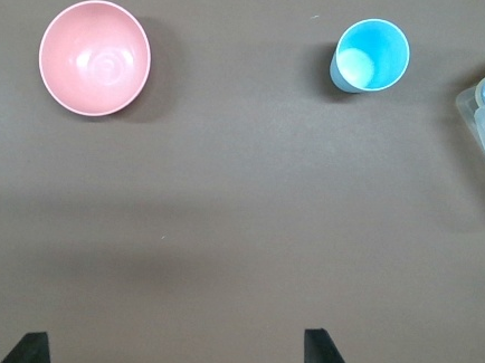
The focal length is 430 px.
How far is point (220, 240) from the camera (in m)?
0.56
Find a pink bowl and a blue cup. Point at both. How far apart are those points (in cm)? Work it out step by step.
Pink bowl: pixel (94, 58), depth: about 54.3 cm
Blue cup: pixel (372, 56), depth: about 52.0 cm
Gap in the image plane: about 34.2 cm
Depth gap = 54.3 - 52.0 = 2.3 cm
Straight-line distance = sqrt(gap in the image plane^2 + depth gap^2) = sqrt(34.2^2 + 2.3^2) = 34.3 cm
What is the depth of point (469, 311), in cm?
53.9
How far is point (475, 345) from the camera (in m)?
0.54
